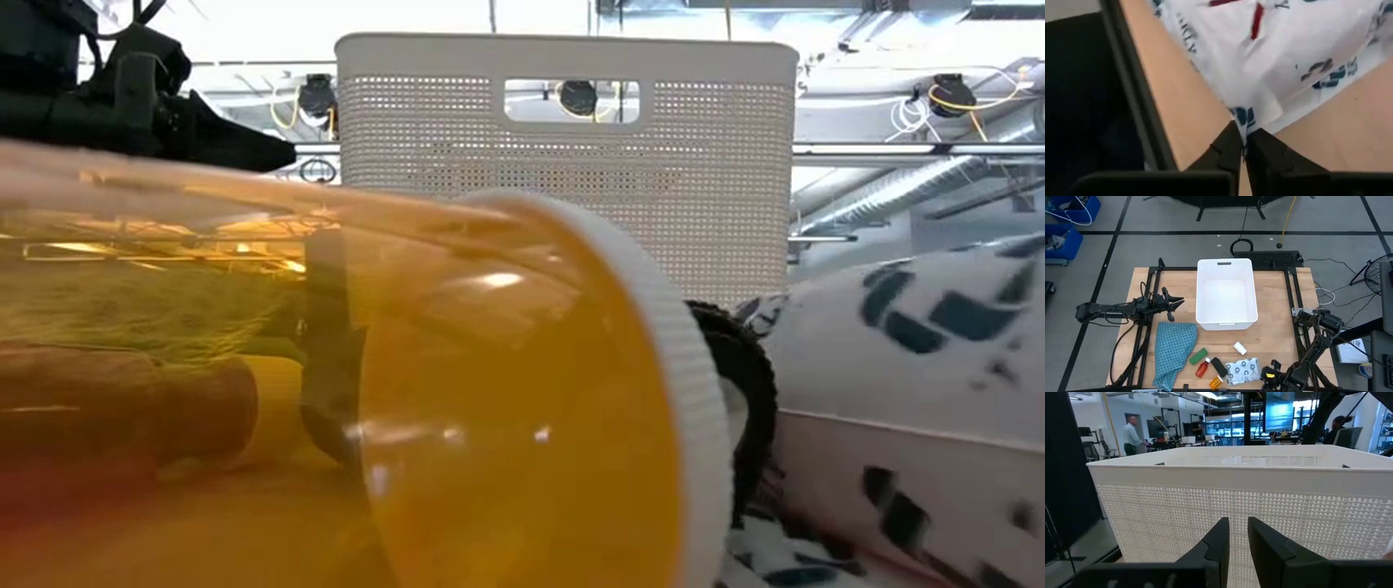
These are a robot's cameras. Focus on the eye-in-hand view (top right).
**Question:** Length of the straight line joining point (1196, 147) and point (1244, 130)? (Unit: m) Tell me briefly.
**Answer:** Approximately 0.054 meters.

**Question:** depth of point (1374, 89) relative to point (1244, 130), how much more
(Unit: m) Tell me briefly.
**Answer:** 0.022 meters more distance.

**Question:** Point (1257, 187) to point (1266, 168), how far? (Unit: m) Tell me briefly.
**Answer:** Roughly 0.017 meters.

**Question:** More than 0.26 meters between the camera and point (1364, 102)? Return a boolean.
**Answer:** False

**Question:** Point (1257, 187) vs point (1196, 147), which is nearer the lens? Tell me briefly.
**Answer:** Point (1257, 187), I think.

**Question:** Which is further off, point (1372, 92) or point (1266, 168)? Tell me briefly.
**Answer:** Point (1372, 92), by depth.

**Question:** How far is point (1372, 92) away from point (1364, 102)? (Unit: m) Tell me briefly.
**Answer:** Around 0.006 meters, point to point.

